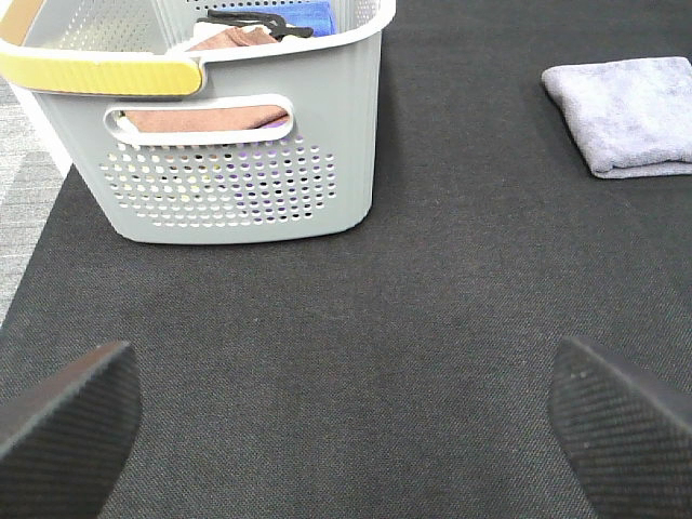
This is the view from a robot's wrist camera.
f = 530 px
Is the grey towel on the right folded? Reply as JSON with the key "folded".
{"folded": true}
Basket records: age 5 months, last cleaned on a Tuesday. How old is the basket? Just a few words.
5 months.
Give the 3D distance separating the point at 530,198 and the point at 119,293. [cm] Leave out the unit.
35.2
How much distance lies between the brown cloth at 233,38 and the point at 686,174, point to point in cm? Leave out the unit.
43.4
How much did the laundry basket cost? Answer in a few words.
Can't tell from the photo.
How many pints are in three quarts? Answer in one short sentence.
There are six pints in three quarts.
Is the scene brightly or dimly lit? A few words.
Brightly lit.
